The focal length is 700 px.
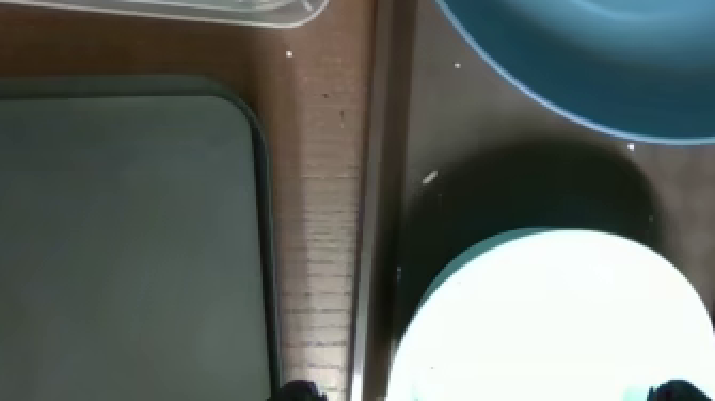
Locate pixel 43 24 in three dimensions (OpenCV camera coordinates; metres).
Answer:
(-0.105, -0.060, 0.255)

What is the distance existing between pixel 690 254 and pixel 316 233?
0.506 feet

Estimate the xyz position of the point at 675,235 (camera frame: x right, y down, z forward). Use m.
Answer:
(0.132, 0.015, 0.272)

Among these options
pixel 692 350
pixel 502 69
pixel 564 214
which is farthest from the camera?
pixel 564 214

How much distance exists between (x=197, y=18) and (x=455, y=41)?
91 millimetres

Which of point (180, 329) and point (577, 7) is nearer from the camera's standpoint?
point (577, 7)

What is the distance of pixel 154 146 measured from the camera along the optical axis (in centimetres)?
26.2

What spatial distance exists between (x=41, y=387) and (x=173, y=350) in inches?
1.90

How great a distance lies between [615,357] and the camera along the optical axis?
0.893 ft

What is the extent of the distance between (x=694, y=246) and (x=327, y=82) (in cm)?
16.5

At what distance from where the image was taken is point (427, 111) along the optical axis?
0.260 m

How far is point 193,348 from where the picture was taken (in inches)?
10.98

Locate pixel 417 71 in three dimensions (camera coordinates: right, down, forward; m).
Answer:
(0.023, -0.048, 0.257)

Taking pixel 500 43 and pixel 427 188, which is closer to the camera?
pixel 500 43

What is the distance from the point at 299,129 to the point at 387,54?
0.042 meters

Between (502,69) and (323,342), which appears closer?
(502,69)

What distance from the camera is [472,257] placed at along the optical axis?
22.6cm

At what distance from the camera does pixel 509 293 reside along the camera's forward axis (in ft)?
0.870

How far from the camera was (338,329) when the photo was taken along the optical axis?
28.1 cm

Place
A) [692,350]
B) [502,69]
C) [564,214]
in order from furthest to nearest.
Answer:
[564,214], [692,350], [502,69]

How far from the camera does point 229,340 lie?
0.278m

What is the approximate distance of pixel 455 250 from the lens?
27.2 cm

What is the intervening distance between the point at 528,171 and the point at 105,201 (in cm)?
15.5
